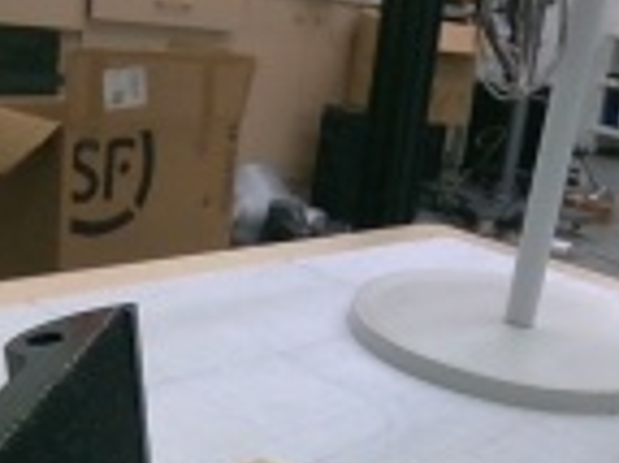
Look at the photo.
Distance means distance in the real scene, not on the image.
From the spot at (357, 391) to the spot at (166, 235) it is 5 feet.
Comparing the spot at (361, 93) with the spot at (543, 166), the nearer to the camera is the spot at (543, 166).
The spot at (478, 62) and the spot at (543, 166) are 11 feet apart.
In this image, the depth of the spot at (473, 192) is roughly 12 feet.
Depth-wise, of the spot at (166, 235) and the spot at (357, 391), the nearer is the spot at (357, 391).
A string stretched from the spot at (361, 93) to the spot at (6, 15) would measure 5 feet.
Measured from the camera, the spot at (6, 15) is 9 feet away.
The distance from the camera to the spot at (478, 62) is 12 feet.
